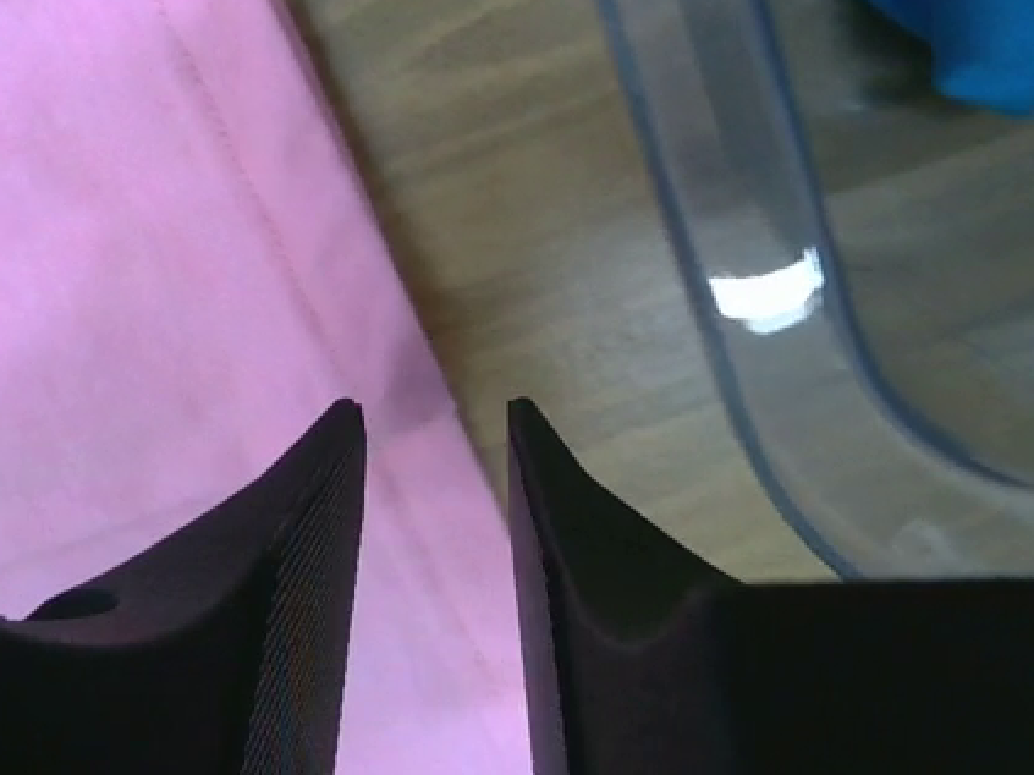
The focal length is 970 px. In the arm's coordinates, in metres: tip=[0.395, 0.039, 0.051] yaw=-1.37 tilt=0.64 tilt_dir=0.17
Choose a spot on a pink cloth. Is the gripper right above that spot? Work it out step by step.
Pink cloth: pixel (35, 265)
Going straight down, the gripper lands at: (436, 363)
Error right in the picture: about -0.071 m
Error up in the picture: about 0.021 m
Picture right, in the arm's axes = (cos(yaw), sin(yaw)) = (cos(-1.37), sin(-1.37)) = (0.199, -0.980)
Picture up, in the arm's axes = (-sin(yaw), cos(yaw)) = (0.980, 0.199)
Move = error right * picture right + error up * picture up = -0.071 * (0.199, -0.980) + 0.021 * (0.980, 0.199) = (0.006, 0.074) m
Goal = tip + move = (0.395, 0.039) + (0.006, 0.074) = (0.401, 0.113) m
Distance to move = sqrt(0.006^2 + 0.074^2) = 0.074 m
Lined up (within 0.02 m)? 0.074 >= 0.02, so no
